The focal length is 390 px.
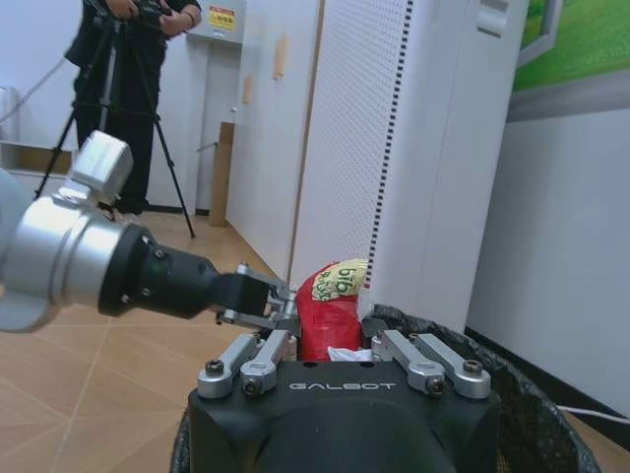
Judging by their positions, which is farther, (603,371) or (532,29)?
(532,29)

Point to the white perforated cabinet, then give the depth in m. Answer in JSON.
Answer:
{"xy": [413, 148], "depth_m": 0.782}

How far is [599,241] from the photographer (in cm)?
83.4

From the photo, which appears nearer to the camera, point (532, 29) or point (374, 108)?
point (374, 108)

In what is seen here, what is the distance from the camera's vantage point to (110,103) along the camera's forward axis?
1.683 m

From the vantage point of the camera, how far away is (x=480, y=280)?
1142 millimetres

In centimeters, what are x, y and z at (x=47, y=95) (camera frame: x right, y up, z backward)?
(-172.0, 94.0, -251.4)

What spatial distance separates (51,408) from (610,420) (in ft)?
3.541

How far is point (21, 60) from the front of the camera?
2.424 meters

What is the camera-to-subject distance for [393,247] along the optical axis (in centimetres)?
80.9

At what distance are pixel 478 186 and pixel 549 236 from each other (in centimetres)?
26.6

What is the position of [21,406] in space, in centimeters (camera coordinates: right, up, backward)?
(-50.4, -29.4, -67.0)

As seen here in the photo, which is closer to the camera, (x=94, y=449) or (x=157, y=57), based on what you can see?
(x=94, y=449)

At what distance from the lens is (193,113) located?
2.942 metres

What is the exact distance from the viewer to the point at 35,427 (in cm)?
62.6

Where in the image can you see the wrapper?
(330,309)

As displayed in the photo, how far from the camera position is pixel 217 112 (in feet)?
9.811

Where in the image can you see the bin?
(511, 393)

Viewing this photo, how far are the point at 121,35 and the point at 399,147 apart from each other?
1569mm

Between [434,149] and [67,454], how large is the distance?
0.835 metres
